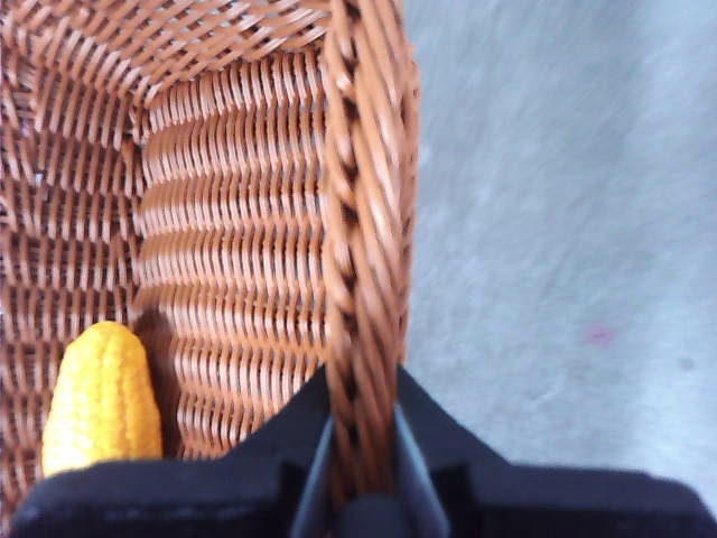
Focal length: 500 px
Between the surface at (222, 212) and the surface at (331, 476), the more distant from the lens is the surface at (222, 212).
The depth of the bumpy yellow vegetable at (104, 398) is 19.3 cm.
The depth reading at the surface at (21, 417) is 21.3 cm.
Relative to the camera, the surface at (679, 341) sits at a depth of 22.6 cm.
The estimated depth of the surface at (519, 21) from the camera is 25.3 cm.
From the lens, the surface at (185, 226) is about 21.7 cm away.
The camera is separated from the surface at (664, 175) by 23.0 cm.
